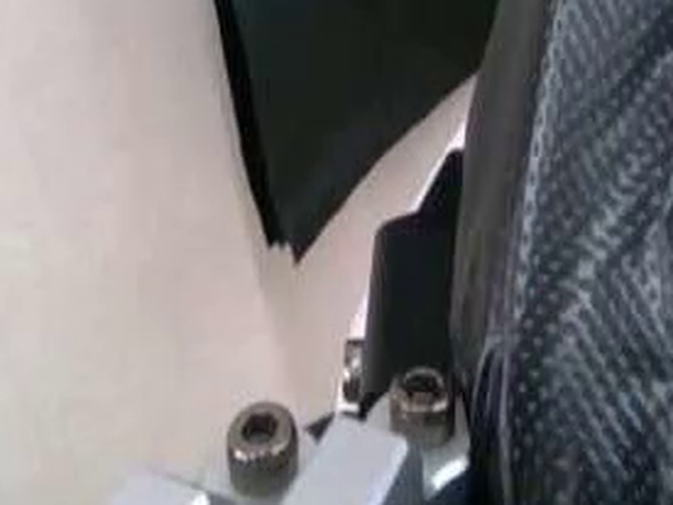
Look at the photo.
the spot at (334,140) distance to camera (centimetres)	37.7
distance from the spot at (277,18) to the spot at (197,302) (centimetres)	16.1
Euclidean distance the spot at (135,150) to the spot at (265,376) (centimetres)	14.6
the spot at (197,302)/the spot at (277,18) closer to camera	spot at (277,18)
